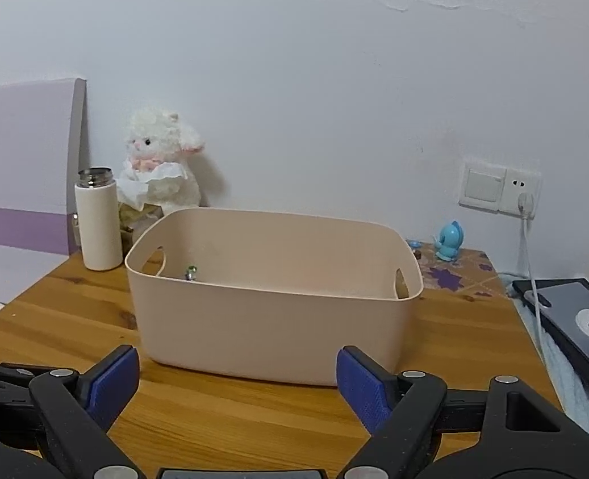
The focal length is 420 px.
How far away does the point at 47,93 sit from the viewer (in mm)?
769

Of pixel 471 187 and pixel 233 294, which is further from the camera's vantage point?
pixel 471 187

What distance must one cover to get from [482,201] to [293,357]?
57.1 centimetres

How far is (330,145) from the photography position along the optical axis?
0.793 meters

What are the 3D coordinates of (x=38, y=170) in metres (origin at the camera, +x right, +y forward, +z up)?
(-0.553, 0.796, 0.158)

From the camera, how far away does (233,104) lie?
78.5cm

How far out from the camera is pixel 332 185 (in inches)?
32.37

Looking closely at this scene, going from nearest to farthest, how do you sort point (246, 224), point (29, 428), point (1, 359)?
point (29, 428) < point (1, 359) < point (246, 224)

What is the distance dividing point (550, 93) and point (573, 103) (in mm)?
59

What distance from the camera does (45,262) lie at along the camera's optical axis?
2.759 ft

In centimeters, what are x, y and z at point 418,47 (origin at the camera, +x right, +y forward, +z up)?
(23.4, 69.8, 34.9)

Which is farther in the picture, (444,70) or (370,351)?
(444,70)

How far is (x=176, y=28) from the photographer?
2.417 feet

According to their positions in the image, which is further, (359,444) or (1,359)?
(1,359)

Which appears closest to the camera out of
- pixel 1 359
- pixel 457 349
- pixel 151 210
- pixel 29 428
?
pixel 29 428

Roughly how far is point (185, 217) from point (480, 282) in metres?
0.499

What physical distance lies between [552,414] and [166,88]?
0.851 meters

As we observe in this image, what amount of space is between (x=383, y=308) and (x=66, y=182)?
720 millimetres

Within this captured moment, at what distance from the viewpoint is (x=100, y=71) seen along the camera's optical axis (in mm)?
785

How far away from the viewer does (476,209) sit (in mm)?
796

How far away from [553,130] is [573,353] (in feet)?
1.379

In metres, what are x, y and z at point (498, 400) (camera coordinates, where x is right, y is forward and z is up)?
(0.046, 0.080, -0.034)

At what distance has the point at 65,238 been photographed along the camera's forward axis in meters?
0.818
